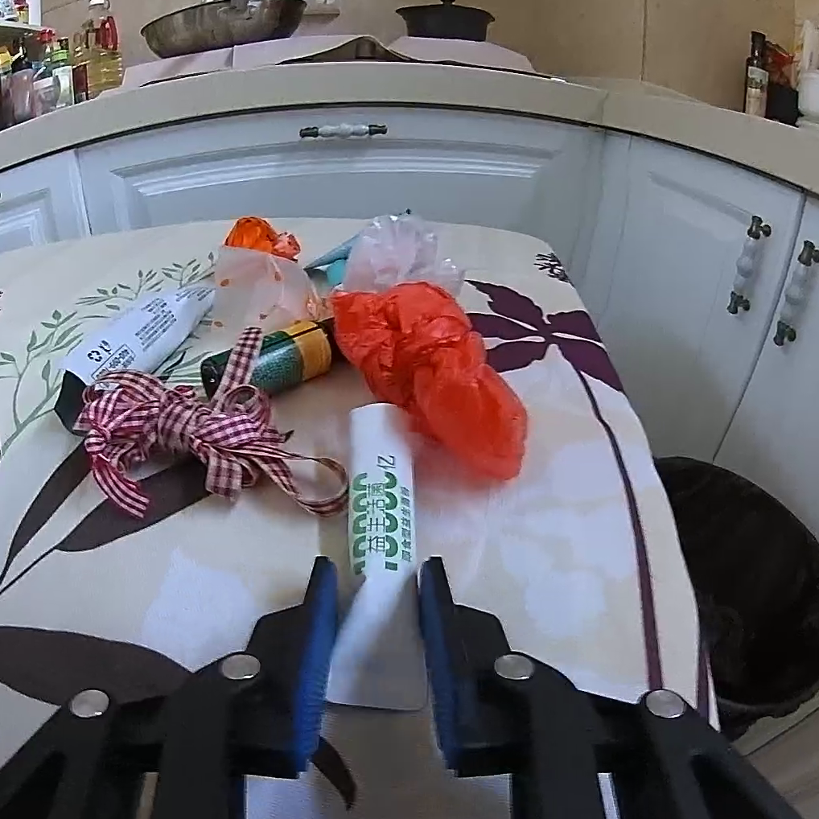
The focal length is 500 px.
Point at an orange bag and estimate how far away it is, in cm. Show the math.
Location: (411, 339)
Edge pixels: (374, 294), (512, 477)
Size in the image = √((512 - 374)² + (477 - 294)²) = 229 px
Actual size ≈ 7.7 cm
Distance from the camera = focal length × actual size / size in the image = 500 × 7.7 / 229 = 16.8 cm
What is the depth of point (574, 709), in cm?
6.6
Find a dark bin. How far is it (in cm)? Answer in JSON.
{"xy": [769, 590], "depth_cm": 38.0}
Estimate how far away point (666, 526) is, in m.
0.144
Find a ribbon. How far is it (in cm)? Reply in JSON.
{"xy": [129, 416], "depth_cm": 14.8}
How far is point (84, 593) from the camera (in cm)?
12.3
